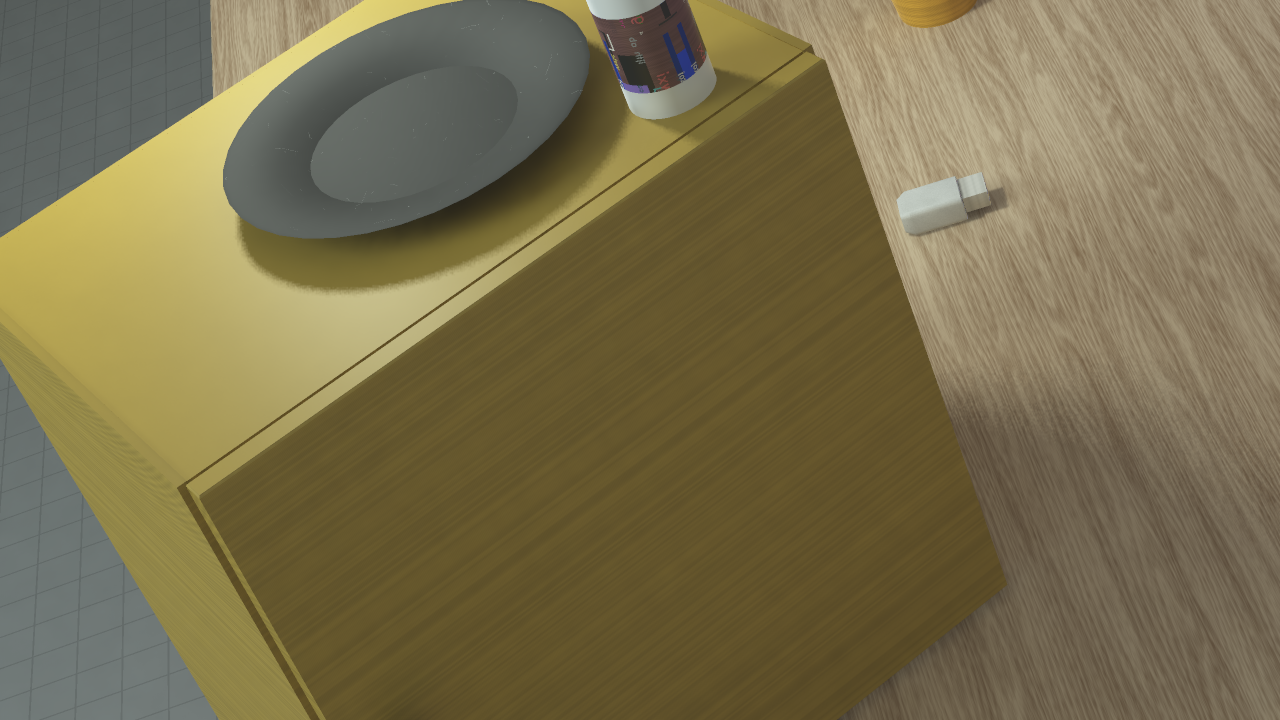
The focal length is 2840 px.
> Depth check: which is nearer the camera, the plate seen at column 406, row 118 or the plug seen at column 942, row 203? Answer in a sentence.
The plate is closer.
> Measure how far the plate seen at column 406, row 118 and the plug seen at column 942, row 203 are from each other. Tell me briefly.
0.49 m or so.
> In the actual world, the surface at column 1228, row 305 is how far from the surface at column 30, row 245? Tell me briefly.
About 0.68 m apart.
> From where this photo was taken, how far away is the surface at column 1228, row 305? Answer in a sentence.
It's roughly 1.62 m from the lens.
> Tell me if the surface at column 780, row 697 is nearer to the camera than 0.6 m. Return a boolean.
False
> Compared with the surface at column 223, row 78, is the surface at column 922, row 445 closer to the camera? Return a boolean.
True
